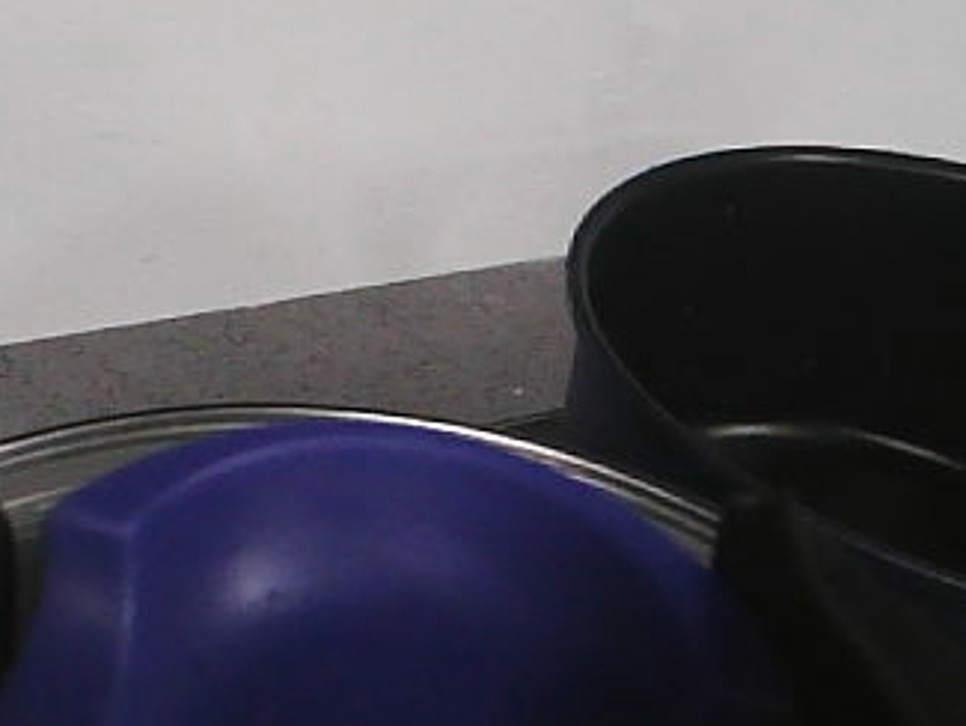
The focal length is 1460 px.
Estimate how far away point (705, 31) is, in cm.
58.4
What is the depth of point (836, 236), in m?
0.391
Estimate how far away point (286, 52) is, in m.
0.507
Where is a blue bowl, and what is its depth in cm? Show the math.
Position in the image: (361, 688)
Opposite edges: (4, 685), (774, 685)
Span in pixels = 774 − 4 = 770 px
Real span ≈ 4.8 cm
Depth = focal length × real span ÷ span in pixels = 1460 × 4.8 ÷ 770 = 9.1 cm
